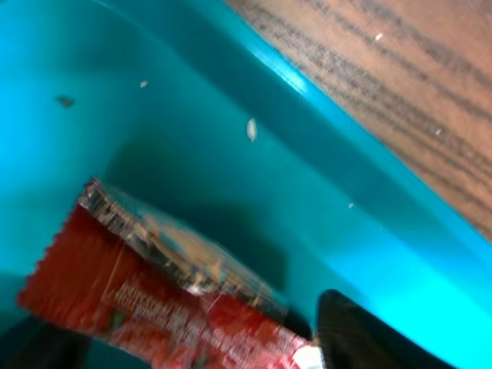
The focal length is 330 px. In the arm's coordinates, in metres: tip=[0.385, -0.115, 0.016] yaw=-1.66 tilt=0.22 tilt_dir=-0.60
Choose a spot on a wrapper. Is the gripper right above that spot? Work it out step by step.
Wrapper: at (147, 289)
Where the gripper would land: (204, 303)
Error right in the image ≈ -0.014 m
Error up in the image ≈ 0.016 m
Image right, in the arm's axes = (cos(yaw), sin(yaw)) = (cos(-1.66), sin(-1.66)) = (-0.089, -0.996)
Image up, in the arm's axes = (-sin(yaw), cos(yaw)) = (0.996, -0.089)
Move = error right × image right + error up × image up = -0.014 × (-0.089, -0.996) + 0.016 × (0.996, -0.089) = (0.017, 0.013) m
Goal = tip + move = (0.385, -0.115) + (0.017, 0.013) = (0.402, -0.102) m
Length of the move = √(0.017² + 0.013²) = 0.021 m
Lined up (within 0.02 m)? 0.021 ≥ 0.02, so no
